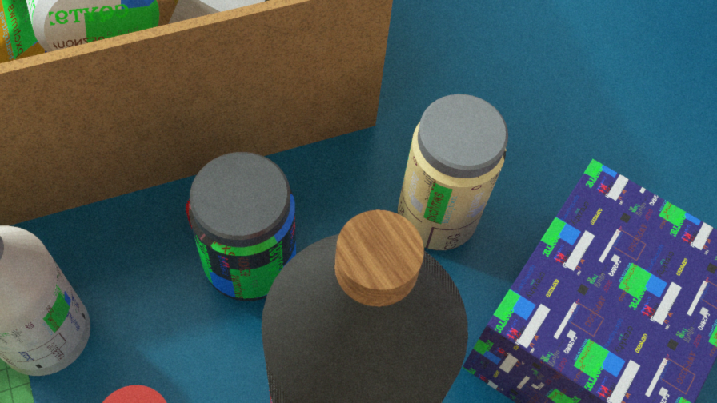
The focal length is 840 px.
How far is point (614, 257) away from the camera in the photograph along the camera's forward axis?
53.6 cm

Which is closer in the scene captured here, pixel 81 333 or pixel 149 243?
pixel 81 333

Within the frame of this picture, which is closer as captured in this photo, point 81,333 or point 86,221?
point 81,333

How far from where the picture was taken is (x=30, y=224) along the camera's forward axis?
0.62m

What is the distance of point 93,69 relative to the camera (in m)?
0.50

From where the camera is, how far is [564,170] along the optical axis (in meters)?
0.67

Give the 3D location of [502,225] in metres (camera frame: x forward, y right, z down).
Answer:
(0.644, 0.110, 0.018)

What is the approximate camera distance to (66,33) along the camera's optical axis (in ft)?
1.77

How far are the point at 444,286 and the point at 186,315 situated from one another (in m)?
0.30

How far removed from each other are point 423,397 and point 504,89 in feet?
1.37

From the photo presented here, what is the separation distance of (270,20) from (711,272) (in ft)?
1.05

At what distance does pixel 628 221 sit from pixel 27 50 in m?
0.45

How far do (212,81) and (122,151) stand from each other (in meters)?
0.09

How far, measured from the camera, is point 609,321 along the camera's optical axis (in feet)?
1.69

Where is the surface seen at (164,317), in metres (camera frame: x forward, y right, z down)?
(0.595, -0.138, 0.083)

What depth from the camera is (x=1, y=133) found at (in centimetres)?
52.6

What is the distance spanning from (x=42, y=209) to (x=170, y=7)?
0.21 m

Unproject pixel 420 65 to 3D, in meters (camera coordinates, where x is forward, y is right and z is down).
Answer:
(0.709, 0.052, -0.115)

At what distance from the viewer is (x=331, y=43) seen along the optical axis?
563 millimetres

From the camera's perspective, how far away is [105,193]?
0.63 meters

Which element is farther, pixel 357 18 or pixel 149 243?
pixel 149 243
